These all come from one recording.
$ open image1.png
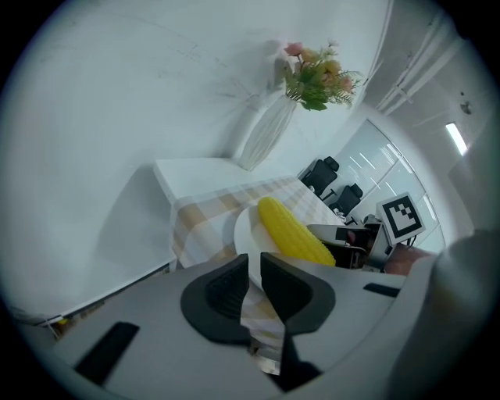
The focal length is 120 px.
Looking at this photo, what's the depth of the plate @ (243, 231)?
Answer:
0.16 m
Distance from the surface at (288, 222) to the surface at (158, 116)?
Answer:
0.26 m
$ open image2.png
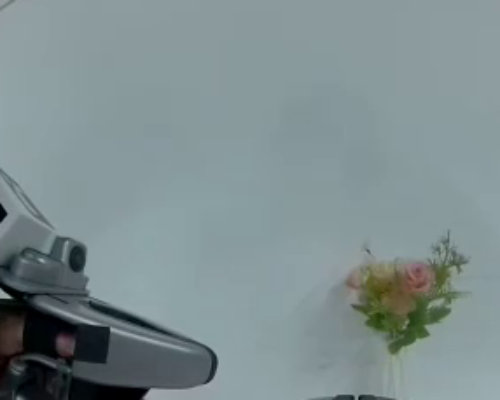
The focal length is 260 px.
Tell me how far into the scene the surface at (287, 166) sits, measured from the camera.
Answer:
0.53 m
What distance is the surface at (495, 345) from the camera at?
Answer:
0.30 m
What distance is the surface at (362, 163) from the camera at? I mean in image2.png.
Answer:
0.47 m
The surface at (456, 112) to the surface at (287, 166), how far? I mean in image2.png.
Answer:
0.38 m
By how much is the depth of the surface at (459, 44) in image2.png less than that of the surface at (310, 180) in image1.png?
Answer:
1.55 m
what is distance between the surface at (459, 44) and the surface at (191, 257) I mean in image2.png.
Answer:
0.80 m
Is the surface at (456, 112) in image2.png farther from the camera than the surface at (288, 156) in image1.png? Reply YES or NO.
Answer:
NO
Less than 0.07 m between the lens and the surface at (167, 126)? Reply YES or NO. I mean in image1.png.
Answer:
NO
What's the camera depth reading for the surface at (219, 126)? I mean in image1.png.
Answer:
0.23 m
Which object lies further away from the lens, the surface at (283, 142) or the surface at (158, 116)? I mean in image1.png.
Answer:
The surface at (283, 142)
